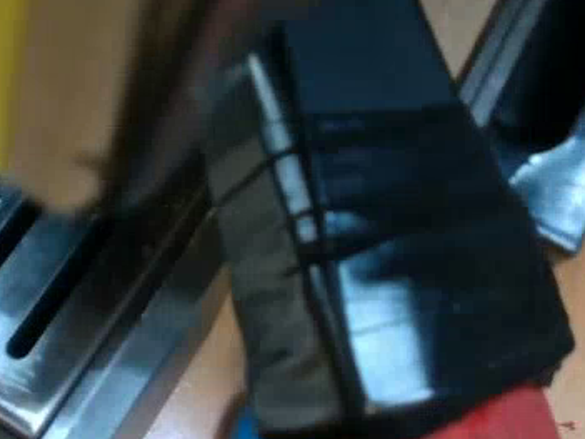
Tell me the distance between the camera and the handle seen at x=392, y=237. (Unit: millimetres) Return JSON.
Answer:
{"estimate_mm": 99}
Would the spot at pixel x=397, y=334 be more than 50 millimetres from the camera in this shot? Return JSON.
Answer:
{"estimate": true}
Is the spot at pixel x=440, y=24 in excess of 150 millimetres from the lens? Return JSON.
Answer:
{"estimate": true}
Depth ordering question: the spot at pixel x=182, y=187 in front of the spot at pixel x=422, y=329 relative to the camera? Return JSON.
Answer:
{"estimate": false}
